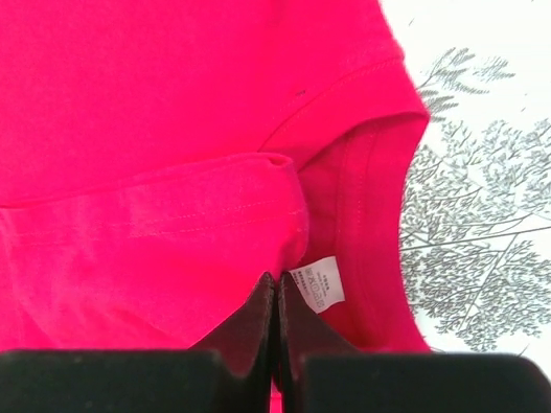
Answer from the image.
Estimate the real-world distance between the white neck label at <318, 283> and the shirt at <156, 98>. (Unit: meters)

approx 0.110 meters

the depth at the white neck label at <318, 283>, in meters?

The white neck label at <318, 283> sits about 0.186 meters away.

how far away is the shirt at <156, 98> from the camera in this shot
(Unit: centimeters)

Roughly 18.4 centimeters.

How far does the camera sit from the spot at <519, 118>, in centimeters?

Around 16.0 centimeters.

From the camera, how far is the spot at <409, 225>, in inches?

It's roughly 7.1 inches from the lens.

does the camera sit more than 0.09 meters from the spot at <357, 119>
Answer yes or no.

yes

